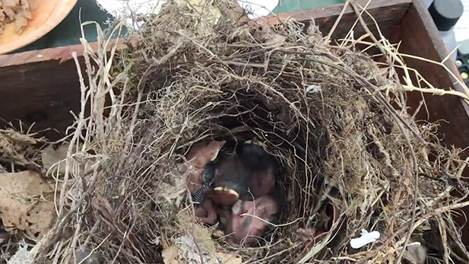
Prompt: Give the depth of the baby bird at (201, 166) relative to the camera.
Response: 38.2 centimetres

